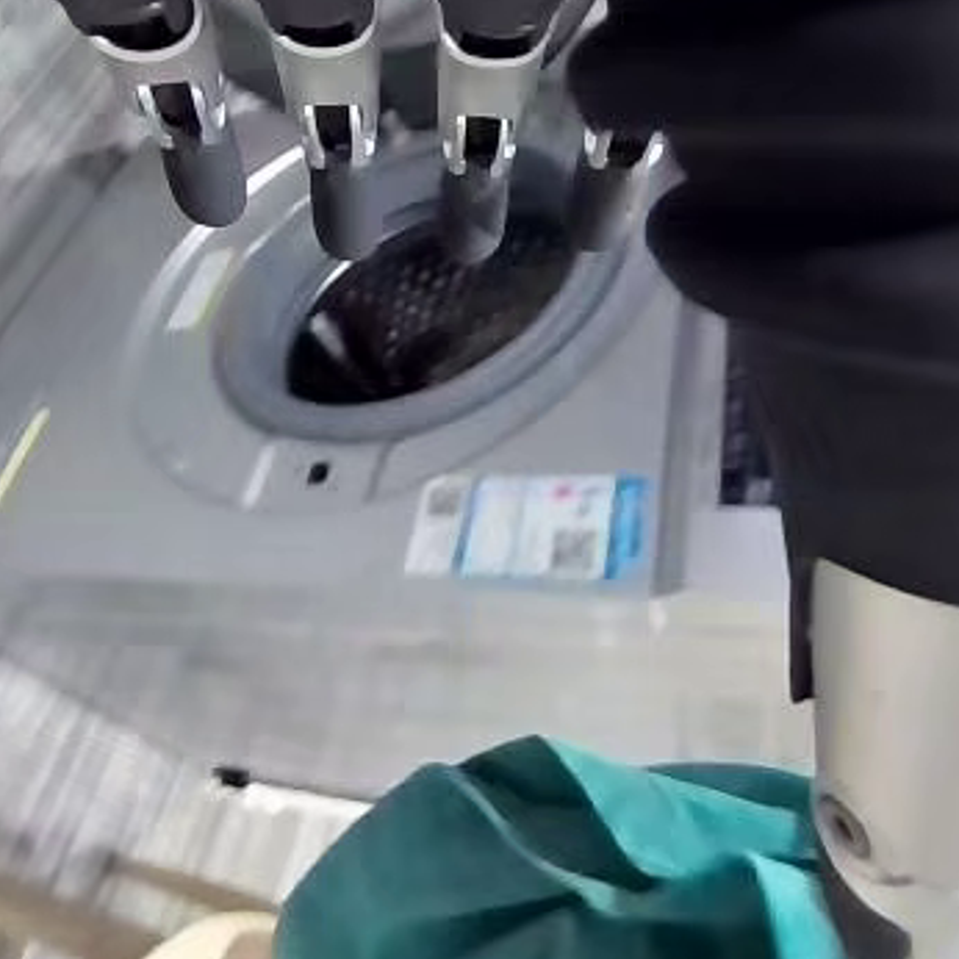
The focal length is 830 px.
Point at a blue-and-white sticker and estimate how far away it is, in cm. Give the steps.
Pixel: (497, 528)
Edge pixels: (526, 478), (526, 577)
Apparent size = 577 - 478 = 99 px
Actual size: about 5.6 cm
Depth = focal length * actual size / apparent size = 830 * 5.6 / 99 = 46.9 cm
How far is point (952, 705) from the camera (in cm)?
9.9
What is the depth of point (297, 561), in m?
0.51
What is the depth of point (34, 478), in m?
0.66
